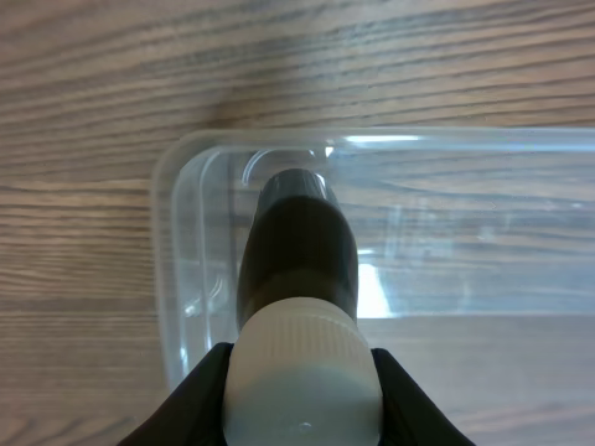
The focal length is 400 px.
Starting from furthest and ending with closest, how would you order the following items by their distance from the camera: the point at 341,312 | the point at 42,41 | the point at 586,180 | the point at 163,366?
the point at 163,366, the point at 586,180, the point at 42,41, the point at 341,312

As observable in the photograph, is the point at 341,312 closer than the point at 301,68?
Yes

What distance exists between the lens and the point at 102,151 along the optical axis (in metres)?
0.22

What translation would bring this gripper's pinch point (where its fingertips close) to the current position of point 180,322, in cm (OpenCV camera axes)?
(-7.3, 2.8, 15.6)

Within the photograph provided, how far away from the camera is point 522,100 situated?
8.47 inches

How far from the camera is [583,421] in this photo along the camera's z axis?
0.29 metres

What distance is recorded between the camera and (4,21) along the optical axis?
0.20m

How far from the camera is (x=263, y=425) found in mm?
70

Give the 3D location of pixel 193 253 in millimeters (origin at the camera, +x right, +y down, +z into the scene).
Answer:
(-61, 18, 237)

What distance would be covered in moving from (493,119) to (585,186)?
71 millimetres

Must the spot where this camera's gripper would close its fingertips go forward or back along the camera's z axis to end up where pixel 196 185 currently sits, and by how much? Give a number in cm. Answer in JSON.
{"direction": "forward", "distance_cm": 13.0}

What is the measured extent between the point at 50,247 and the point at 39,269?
0.02 metres

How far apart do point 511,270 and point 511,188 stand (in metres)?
0.05

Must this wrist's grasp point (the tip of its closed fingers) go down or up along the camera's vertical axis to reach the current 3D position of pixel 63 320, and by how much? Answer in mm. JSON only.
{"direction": "down", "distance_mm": 26}

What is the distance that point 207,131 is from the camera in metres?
0.22

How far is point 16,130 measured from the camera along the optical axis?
21.3 cm

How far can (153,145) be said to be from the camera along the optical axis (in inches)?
8.56

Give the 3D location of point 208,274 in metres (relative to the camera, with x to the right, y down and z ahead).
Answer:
(-0.053, 0.031, 0.242)

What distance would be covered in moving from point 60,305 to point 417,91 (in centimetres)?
24.3

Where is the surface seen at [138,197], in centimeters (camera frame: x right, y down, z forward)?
(-8.9, -1.4, 22.6)

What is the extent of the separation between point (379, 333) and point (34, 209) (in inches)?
8.61

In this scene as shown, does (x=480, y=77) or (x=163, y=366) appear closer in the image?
(x=480, y=77)

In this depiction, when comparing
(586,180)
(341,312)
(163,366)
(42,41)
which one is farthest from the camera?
(163,366)

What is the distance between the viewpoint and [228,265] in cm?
24.1

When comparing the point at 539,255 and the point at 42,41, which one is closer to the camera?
the point at 42,41

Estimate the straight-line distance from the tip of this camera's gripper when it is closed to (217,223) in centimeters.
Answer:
14.8

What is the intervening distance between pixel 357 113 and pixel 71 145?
155 millimetres
